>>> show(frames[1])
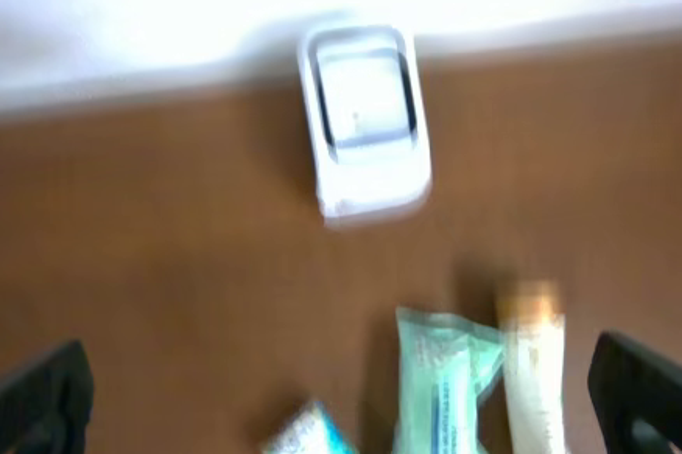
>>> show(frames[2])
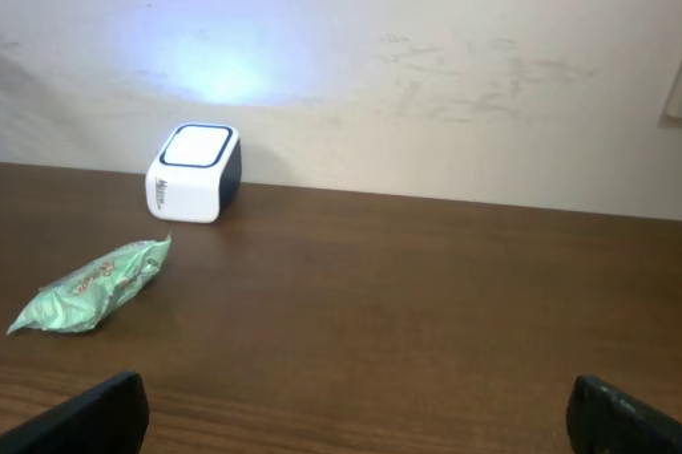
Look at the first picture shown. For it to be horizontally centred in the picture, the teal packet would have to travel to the left.
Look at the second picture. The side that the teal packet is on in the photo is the left.
